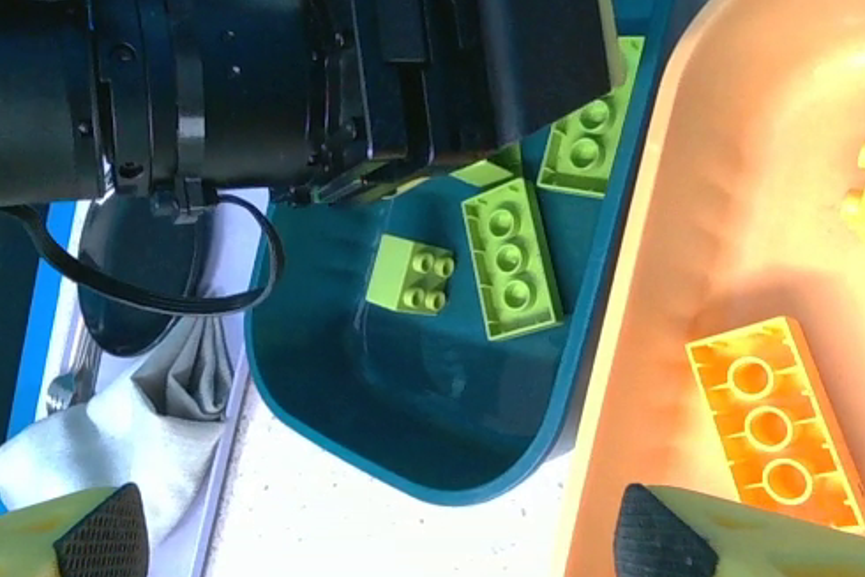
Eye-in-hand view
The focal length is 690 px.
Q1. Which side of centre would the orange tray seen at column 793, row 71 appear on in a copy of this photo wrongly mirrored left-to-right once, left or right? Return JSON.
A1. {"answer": "left"}

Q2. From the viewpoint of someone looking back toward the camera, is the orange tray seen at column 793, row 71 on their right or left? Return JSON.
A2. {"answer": "left"}

